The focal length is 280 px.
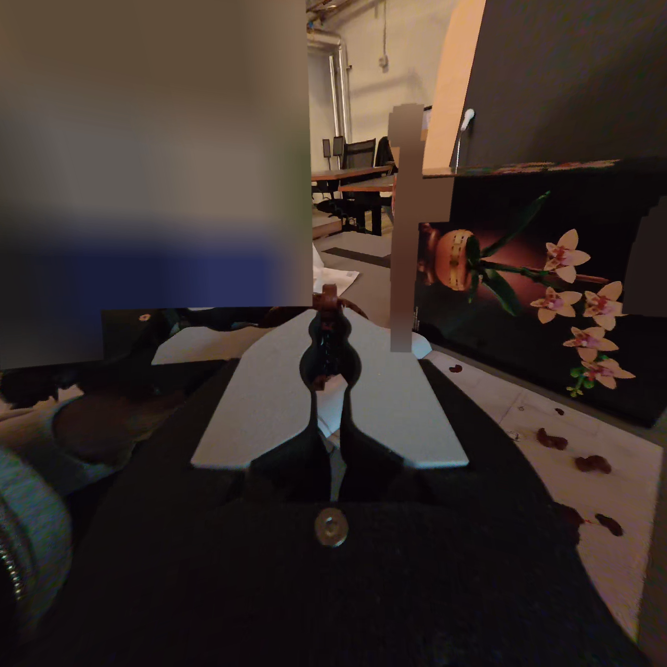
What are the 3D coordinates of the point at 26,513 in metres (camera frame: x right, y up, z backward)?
(-0.165, -0.097, -0.151)

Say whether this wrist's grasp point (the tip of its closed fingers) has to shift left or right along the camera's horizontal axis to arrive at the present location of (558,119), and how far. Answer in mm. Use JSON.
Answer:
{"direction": "right", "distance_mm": 227}

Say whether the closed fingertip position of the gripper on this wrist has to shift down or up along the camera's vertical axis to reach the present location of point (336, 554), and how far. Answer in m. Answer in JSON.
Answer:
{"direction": "down", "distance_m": 0.047}

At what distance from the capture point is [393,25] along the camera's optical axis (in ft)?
13.38

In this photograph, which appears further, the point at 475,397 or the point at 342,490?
the point at 475,397

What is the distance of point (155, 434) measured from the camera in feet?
0.23

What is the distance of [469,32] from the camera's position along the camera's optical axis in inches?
12.78

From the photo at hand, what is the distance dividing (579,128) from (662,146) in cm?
6.7

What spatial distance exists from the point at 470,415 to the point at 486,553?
0.03 meters

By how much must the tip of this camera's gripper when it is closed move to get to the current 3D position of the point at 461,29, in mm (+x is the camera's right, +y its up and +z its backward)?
(152, 348, -186)

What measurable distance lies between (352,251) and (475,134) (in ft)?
1.33

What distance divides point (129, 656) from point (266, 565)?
19 mm

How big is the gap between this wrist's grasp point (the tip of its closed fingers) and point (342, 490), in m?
0.15

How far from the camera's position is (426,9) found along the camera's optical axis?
3736 mm

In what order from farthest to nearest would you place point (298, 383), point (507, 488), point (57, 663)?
point (298, 383) → point (507, 488) → point (57, 663)

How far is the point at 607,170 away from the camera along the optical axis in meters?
0.19

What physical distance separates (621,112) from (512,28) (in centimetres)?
14.8

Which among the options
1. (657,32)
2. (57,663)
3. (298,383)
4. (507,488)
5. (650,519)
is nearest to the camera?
(57,663)

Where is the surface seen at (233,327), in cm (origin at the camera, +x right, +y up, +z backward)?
(-6.8, 0.4, -18.9)

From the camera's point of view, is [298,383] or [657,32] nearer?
[298,383]

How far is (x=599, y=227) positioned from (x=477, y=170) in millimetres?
108

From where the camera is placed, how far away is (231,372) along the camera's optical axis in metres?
0.09

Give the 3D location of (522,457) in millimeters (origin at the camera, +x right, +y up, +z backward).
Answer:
(44, -29, -65)

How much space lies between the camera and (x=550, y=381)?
0.27 metres

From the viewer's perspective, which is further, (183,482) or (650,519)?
(650,519)

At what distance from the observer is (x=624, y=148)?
25.2cm

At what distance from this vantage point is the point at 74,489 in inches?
7.77
